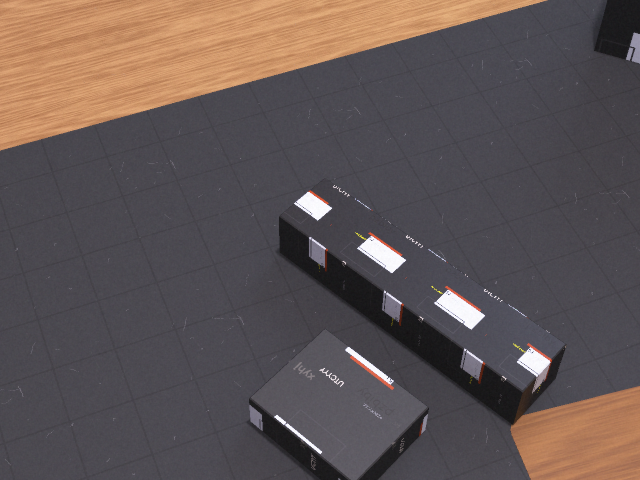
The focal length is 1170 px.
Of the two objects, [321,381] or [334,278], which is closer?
[321,381]

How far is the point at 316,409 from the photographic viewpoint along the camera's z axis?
2.342 ft

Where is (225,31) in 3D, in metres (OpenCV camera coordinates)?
(-0.160, -0.354, 1.992)

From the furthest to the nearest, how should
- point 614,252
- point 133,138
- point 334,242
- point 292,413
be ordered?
1. point 133,138
2. point 614,252
3. point 334,242
4. point 292,413

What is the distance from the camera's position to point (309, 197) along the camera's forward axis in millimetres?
801

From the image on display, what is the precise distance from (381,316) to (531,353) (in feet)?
0.344

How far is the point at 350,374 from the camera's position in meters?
0.729

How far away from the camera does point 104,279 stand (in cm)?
80.9

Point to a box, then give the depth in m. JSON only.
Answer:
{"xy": [338, 412], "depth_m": 0.713}

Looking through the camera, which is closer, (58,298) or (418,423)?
(418,423)

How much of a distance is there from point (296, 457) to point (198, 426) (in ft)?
0.217

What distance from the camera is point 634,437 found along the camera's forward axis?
738 mm

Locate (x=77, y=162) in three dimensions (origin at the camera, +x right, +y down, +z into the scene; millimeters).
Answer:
(-181, -58, 874)

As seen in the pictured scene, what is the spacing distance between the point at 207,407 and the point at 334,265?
125 mm

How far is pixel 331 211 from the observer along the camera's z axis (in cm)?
79.4

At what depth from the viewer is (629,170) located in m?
0.876

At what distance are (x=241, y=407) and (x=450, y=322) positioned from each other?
0.471 feet

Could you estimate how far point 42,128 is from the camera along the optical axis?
6.066ft
